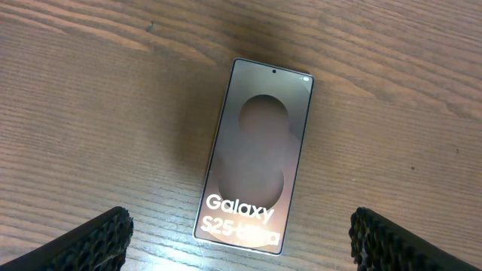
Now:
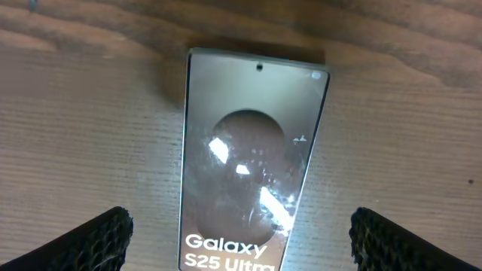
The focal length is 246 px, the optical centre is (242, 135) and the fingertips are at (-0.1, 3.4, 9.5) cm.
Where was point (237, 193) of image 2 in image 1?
[254, 157]
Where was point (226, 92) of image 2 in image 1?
[253, 84]
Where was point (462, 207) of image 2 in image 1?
[413, 190]
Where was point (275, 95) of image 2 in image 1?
[282, 88]
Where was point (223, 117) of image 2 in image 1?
[250, 98]
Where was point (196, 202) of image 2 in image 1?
[221, 163]
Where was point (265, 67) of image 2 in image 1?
[277, 71]
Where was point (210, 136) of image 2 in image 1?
[240, 111]
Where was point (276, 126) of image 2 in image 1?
[283, 107]
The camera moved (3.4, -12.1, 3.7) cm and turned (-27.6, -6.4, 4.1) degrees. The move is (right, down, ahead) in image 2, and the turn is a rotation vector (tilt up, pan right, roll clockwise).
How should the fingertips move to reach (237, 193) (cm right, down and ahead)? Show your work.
Same point in image 1: (254, 157)
Lens distortion: small
With the camera's turn undone = (254, 157) rotated by (27.6, 6.4, -4.1) degrees = (282, 30)
Parallax in y = 30 - 193 = -163 px
Pixels from centre = 30 - 135 = -105 px
Depth = (focal length * move down - pixels from centre * move ahead) / parallax = (246 * (-12.1) - (-105) * 3.7) / (-163) = (-2976.6 - (-388.5)) / (-163) = -2588.1 / (-163) = 15.9 cm
Right of the camera = (x - centre x) * depth / focal length = (237 - 242) * 15.9 / 246 = -0.3 cm
Down from the camera = (y - centre y) * depth / focal length = (193 - 135) * 15.9 / 246 = 3.7 cm
Offset = (right, down, depth) - fingertips = (-0.3, 3.7, 15.9) - (-0.1, 3.4, 9.5) = (-0.2, 0.3, 6.4) cm
Between the fingers? no
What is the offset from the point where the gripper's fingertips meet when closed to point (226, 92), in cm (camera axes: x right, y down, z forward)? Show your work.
Same point in image 1: (253, 84)
Lens distortion: small
With the camera's turn undone = (253, 84) rotated by (27.6, 6.4, -4.1) degrees = (278, -70)
Parallax in y = -70 - 92 = -162 px
Pixels from centre = -70 - 135 = -205 px
Depth = (focal length * move down - pixels from centre * move ahead) / parallax = (246 * (-12.1) - (-205) * 3.7) / (-162) = (-2976.6 - (-758.5)) / (-162) = -2218.1 / (-162) = 13.7 cm
Right of the camera = (x - centre x) * depth / focal length = (226 - 242) * 13.7 / 246 = -0.9 cm
Down from the camera = (y - centre y) * depth / focal length = (92 - 135) * 13.7 / 246 = -2.4 cm
Offset = (right, down, depth) - fingertips = (-0.9, -2.4, 13.7) - (-0.1, 3.4, 9.5) = (-0.8, -5.8, 4.2) cm
Between the fingers? no
